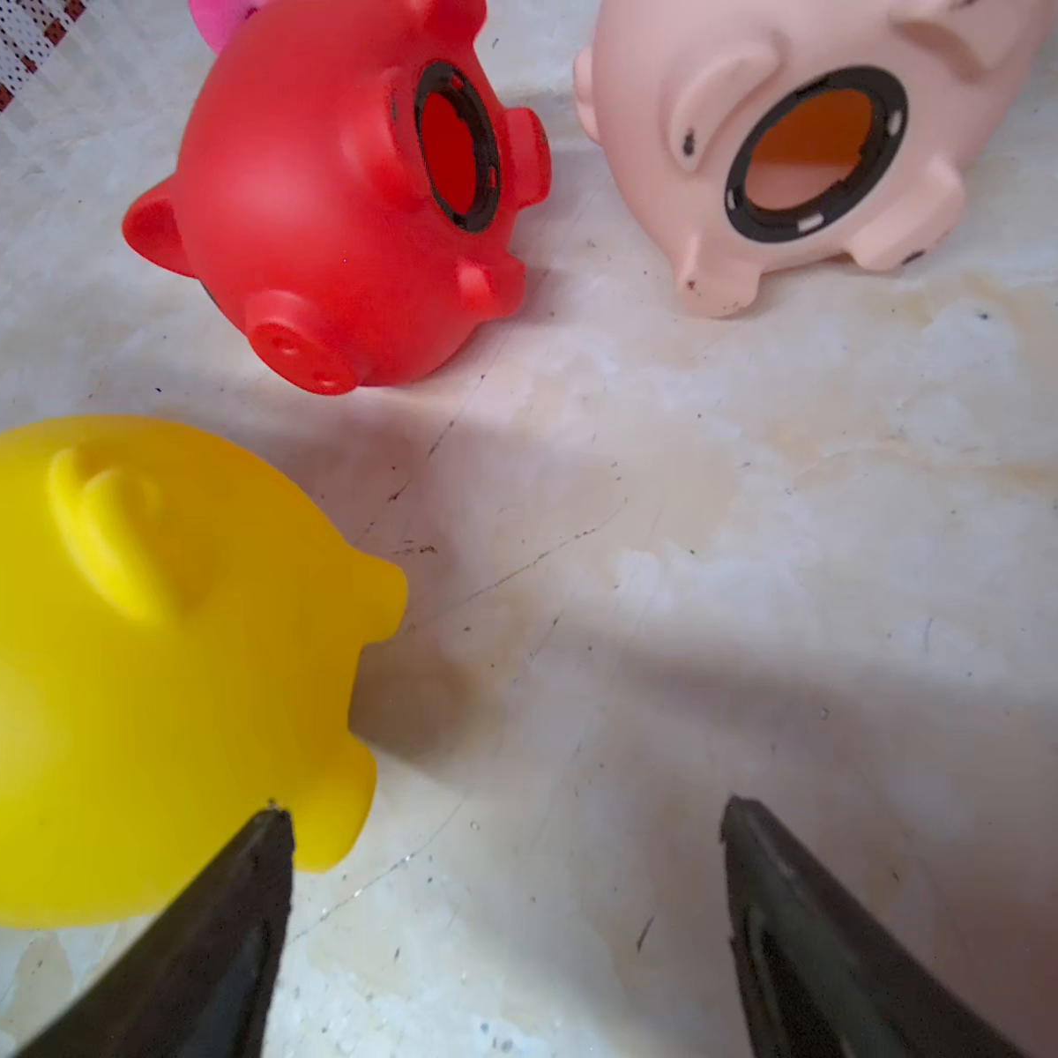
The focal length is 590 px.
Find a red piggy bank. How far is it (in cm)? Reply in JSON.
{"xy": [356, 178], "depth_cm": 15.9}
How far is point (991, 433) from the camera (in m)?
0.17
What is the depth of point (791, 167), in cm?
16.6
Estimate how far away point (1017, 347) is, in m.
0.17
